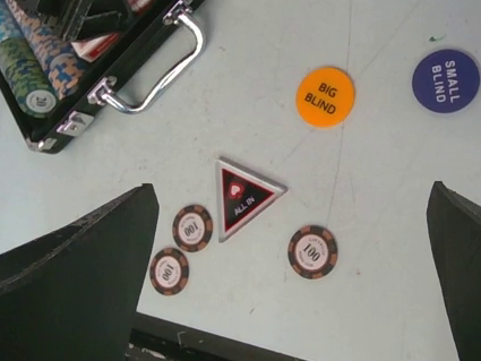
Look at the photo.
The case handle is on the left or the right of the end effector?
From what I can see, left.
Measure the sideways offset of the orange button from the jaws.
0.026 m right.
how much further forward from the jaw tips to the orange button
0.197 m along the approach axis.
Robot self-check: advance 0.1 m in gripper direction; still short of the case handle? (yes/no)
Yes.
